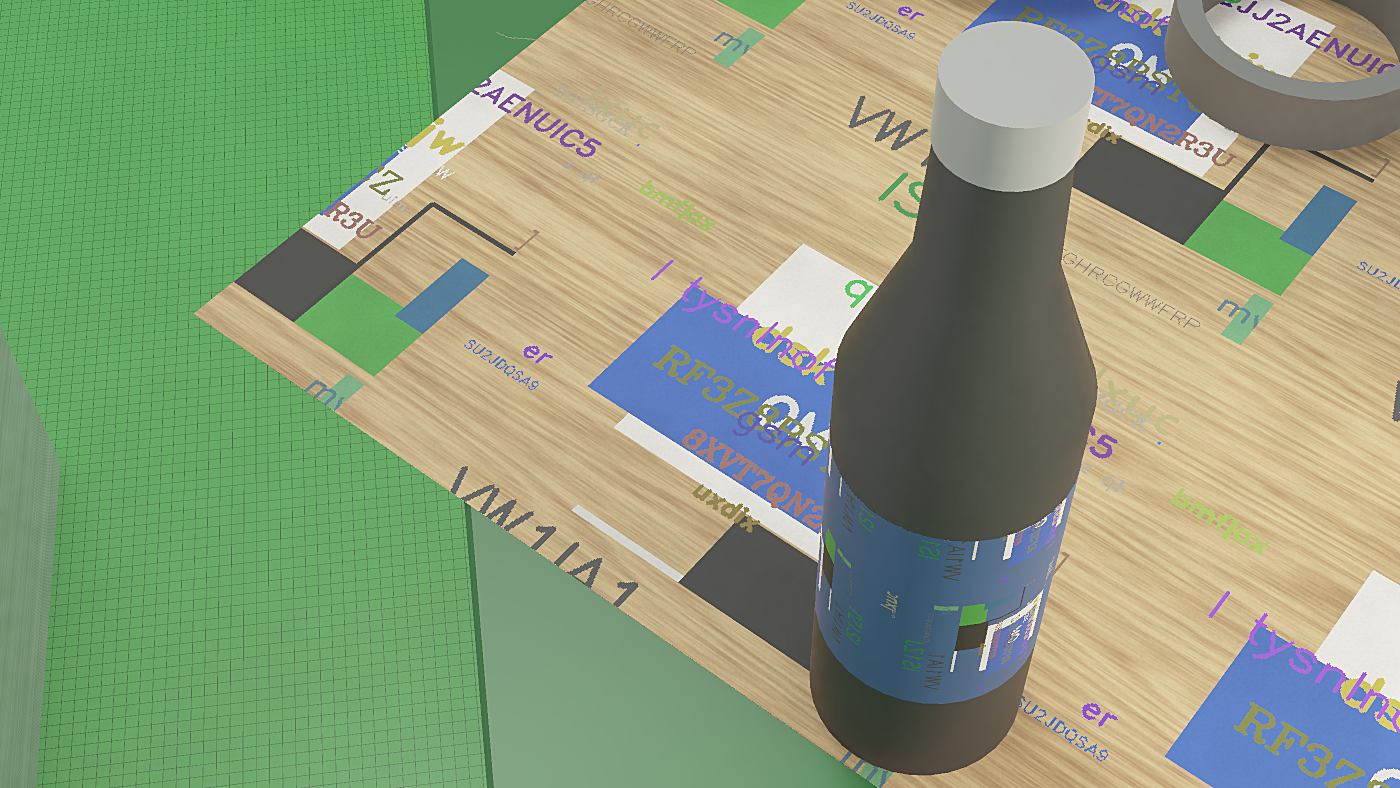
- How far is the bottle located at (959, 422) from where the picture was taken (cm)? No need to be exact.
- ~42 centimeters.
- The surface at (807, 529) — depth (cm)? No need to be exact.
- ~59 centimeters.
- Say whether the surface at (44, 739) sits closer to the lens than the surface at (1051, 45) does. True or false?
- False.
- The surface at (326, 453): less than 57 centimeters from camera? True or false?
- False.
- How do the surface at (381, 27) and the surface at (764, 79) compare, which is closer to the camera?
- The surface at (764, 79).
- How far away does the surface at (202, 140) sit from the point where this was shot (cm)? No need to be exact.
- ~154 centimeters.
